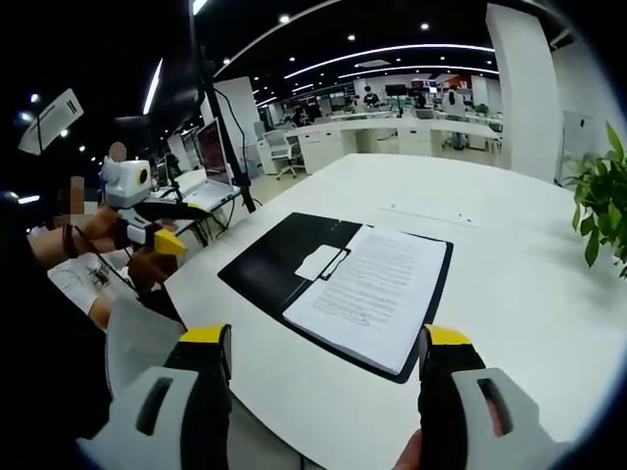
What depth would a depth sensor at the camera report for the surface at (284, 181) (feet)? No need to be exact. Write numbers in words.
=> Eleven feet.
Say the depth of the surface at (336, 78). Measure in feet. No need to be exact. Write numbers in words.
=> Fifteen feet.
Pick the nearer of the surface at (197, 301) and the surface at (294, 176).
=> The surface at (197, 301).
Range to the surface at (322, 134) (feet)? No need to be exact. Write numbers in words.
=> Eight feet.
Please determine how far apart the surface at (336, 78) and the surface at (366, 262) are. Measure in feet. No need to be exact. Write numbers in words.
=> Twenty-one feet.
